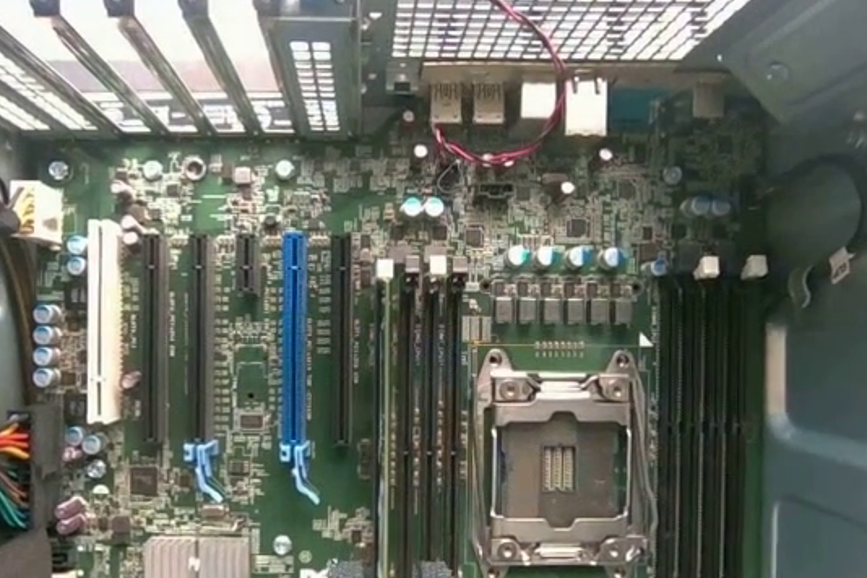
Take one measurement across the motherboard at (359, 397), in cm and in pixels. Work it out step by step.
Actual size ≈ 30.8 cm
Edges: (52, 397), (752, 397)
Apparent size = 752 - 52 = 700 px
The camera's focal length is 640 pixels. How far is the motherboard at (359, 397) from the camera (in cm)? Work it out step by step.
Distance = focal length · actual size / apparent size = 640 · 30.8 / 700 = 28.2 cm
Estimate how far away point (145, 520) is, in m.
0.282
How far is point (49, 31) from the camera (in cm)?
18.4
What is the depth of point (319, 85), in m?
0.220
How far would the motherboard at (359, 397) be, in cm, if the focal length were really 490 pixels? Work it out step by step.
Distance = focal length · actual size / apparent size = 490 · 30.8 / 700 = 21.6 cm
